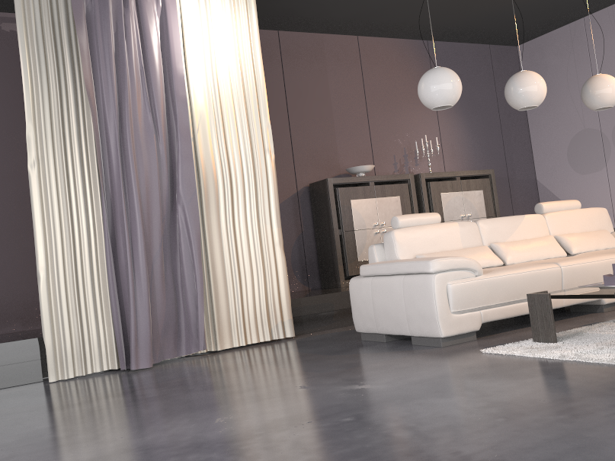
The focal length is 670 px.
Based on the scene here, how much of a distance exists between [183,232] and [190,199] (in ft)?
0.80

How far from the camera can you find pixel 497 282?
428 cm

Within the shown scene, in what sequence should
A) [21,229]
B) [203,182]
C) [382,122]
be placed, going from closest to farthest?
[203,182], [21,229], [382,122]

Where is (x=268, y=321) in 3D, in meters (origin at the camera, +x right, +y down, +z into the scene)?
(-0.31, 0.72, 5.31)

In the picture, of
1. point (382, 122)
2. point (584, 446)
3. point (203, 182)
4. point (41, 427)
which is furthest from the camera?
point (382, 122)

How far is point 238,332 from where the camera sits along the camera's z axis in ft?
17.0

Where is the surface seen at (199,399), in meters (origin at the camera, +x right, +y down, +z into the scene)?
(-0.53, 0.83, 3.31)

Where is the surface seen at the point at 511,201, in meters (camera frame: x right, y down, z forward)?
(2.51, -0.36, 8.40)

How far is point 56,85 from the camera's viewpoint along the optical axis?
183 inches

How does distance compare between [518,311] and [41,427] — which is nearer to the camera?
[41,427]

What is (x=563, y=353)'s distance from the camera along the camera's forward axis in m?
3.43

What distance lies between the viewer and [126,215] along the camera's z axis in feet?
15.3

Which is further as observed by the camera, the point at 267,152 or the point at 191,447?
the point at 267,152

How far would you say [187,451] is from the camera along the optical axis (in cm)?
239

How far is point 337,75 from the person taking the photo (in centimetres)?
727

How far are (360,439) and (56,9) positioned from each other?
12.6 feet

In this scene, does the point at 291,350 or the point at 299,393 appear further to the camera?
the point at 291,350

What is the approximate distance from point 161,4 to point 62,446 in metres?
3.44

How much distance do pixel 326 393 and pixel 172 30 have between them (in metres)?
3.11

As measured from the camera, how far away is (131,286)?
460 centimetres

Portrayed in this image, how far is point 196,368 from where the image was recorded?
438cm

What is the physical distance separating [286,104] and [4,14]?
2.76m

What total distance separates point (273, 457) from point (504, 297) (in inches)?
99.5
